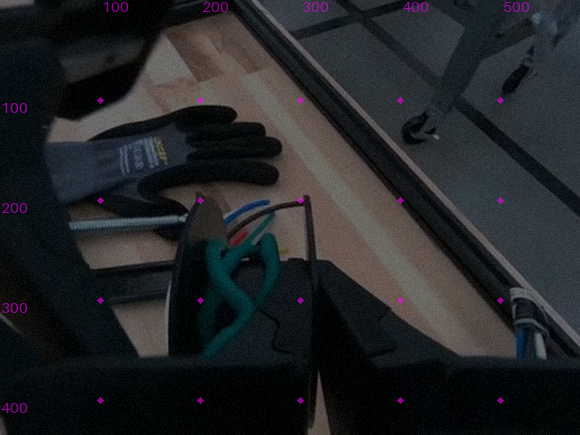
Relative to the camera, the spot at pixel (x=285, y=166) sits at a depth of 38.4 cm.
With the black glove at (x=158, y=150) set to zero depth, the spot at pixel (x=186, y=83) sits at 7.9 cm.
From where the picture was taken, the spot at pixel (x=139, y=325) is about 29.2 cm away.
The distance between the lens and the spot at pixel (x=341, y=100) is 41.2 cm.
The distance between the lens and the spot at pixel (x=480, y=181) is 144.1 cm.
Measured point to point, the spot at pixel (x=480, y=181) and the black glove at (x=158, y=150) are 135.4 cm apart.
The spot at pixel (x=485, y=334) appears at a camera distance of 30.7 cm.
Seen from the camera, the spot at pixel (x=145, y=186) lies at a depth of 33.6 cm.
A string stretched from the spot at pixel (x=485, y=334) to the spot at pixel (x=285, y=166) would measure 22.3 cm.
